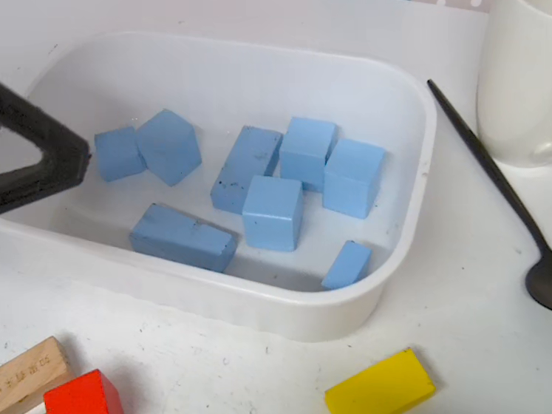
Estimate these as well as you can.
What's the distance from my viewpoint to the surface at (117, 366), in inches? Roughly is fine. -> around 11 in
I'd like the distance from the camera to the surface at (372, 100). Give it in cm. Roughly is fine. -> around 32 cm
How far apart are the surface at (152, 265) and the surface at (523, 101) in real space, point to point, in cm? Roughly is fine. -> around 22 cm
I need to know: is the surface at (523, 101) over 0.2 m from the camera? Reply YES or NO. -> YES
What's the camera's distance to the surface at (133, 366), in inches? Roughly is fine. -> around 11 in
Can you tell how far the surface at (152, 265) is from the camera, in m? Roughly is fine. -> around 0.23 m
